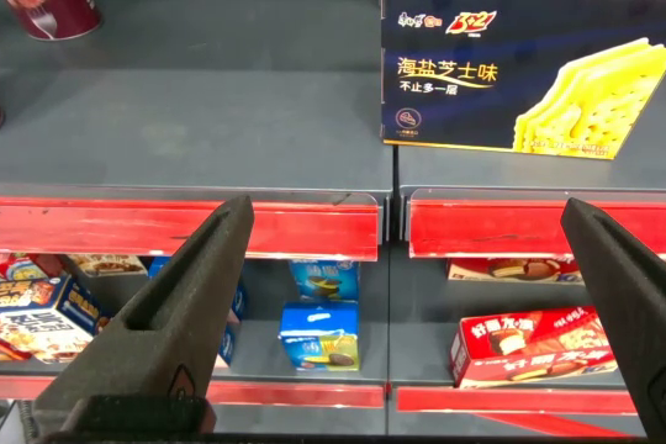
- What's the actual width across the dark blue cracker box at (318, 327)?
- 9.6cm
